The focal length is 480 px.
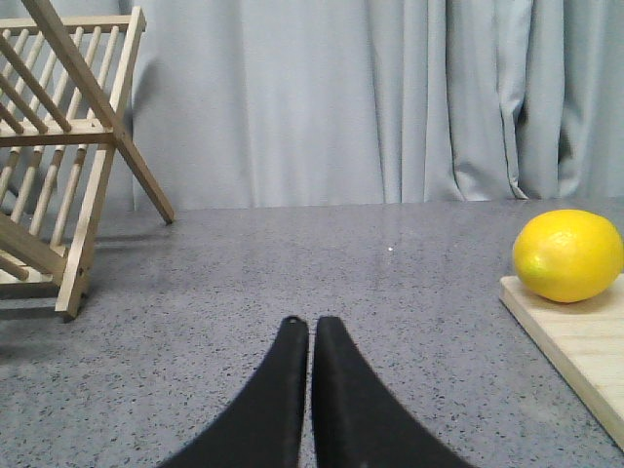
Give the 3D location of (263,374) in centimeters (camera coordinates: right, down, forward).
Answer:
(-0.8, 2.7, 8.0)

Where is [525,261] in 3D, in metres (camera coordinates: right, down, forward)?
(0.147, 0.033, 0.335)

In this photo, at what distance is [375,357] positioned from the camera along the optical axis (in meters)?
0.322

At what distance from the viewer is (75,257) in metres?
0.404

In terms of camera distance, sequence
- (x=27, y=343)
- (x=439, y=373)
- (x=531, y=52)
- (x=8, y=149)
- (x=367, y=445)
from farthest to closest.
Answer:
(x=531, y=52) → (x=8, y=149) → (x=27, y=343) → (x=439, y=373) → (x=367, y=445)

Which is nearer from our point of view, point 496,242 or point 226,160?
point 496,242

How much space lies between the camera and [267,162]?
2.336 ft

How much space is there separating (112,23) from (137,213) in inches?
10.27

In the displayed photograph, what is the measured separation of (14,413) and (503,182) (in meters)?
0.636

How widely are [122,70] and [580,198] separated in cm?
63.0

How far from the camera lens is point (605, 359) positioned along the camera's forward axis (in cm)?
27.9

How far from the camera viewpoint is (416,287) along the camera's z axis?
0.428 meters

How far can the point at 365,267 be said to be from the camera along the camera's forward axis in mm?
475

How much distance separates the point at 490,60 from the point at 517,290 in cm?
38.2

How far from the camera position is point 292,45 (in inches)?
26.13

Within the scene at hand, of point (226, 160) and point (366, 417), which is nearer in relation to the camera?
point (366, 417)

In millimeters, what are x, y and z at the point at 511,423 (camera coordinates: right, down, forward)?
(106, 111, 258)

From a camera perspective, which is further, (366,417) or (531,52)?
(531,52)

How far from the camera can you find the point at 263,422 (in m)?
0.066

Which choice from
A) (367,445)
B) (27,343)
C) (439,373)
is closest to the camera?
(367,445)

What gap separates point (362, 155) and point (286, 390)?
2.088 ft

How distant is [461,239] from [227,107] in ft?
1.201

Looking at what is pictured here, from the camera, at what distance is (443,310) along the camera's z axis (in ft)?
1.257
